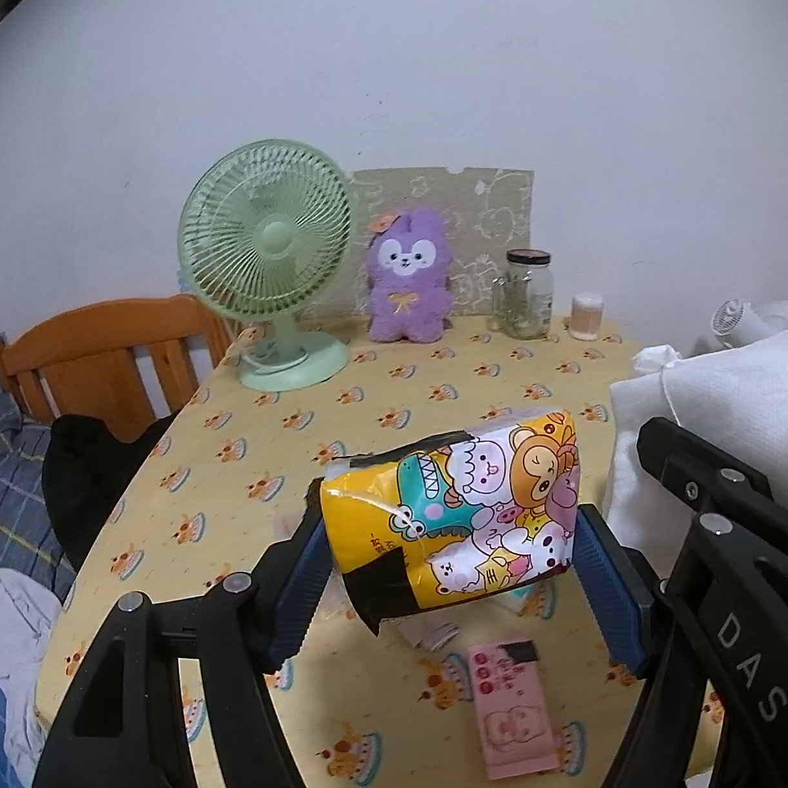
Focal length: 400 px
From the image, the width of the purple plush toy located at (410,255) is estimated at 12.6 centimetres.
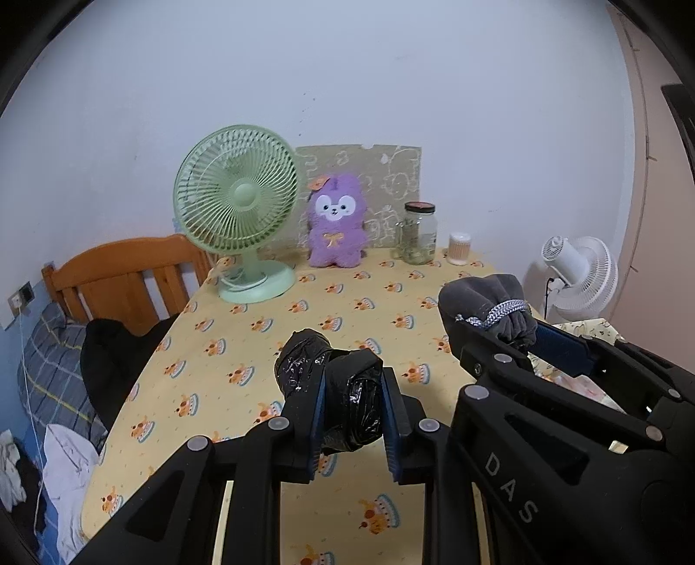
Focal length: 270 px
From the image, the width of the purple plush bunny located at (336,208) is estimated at 12.4 centimetres.
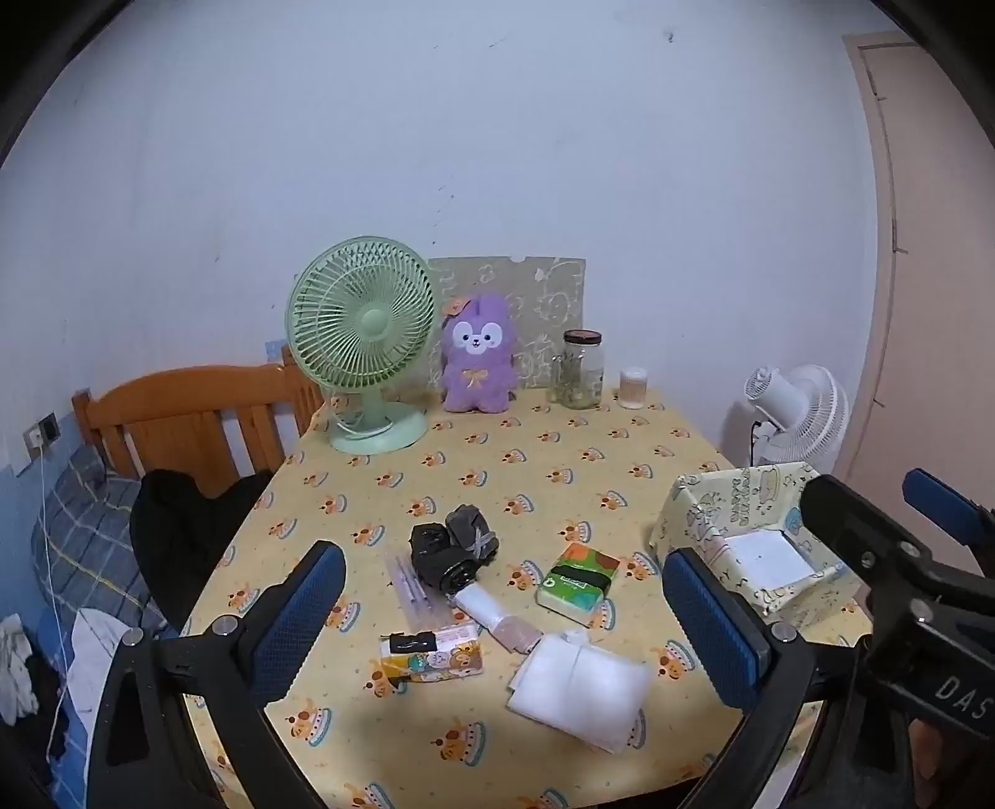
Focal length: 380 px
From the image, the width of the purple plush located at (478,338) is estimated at 13.0 centimetres.
